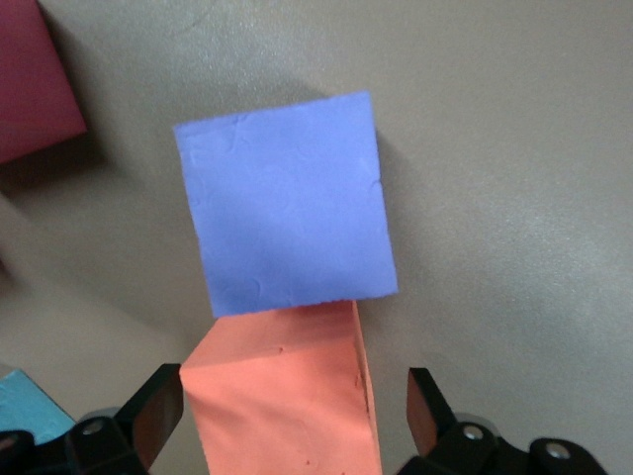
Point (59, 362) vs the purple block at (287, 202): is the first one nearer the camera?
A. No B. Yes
A
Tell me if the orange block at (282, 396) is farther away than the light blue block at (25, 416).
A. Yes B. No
B
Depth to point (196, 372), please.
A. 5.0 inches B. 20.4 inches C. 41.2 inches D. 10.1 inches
A
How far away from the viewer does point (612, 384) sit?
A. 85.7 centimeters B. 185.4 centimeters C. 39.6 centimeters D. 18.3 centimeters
D
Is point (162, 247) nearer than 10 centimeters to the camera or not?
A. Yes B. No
B
